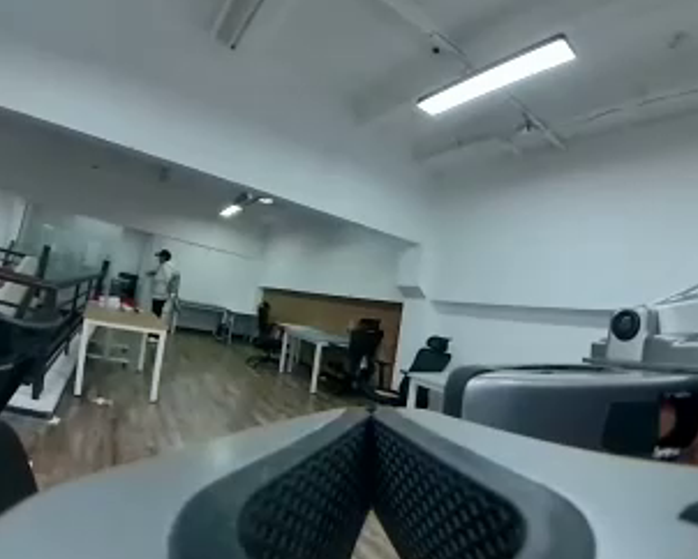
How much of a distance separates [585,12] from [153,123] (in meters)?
3.404

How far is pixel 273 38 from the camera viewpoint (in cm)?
269.1

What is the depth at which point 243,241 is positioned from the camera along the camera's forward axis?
629.1 centimetres

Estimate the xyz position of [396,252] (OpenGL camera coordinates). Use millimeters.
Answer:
(665, 371, -4829)

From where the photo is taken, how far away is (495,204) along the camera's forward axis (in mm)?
3589

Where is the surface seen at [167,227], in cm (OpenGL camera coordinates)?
(-318.7, 86.4, -568.6)

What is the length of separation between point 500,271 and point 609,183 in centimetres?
138.2

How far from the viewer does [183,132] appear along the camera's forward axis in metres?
2.672

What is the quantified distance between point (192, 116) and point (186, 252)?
371.4 cm

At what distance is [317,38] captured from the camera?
264.6 cm

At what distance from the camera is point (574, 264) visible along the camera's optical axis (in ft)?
9.286

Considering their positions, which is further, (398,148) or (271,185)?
(398,148)

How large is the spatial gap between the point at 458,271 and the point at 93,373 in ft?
14.129

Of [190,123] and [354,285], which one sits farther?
[354,285]

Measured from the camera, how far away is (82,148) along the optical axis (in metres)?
4.868

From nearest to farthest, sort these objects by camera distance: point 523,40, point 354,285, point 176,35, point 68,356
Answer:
point 523,40 → point 176,35 → point 68,356 → point 354,285

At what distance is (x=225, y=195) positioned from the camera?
233.65 inches

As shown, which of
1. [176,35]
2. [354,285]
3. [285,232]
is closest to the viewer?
[176,35]

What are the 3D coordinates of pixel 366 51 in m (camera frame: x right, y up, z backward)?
(0.141, 2.042, -2.726)

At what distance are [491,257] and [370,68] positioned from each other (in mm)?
2322

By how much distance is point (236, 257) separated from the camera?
637.8cm

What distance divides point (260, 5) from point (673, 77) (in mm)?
3408

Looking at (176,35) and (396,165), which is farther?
(396,165)
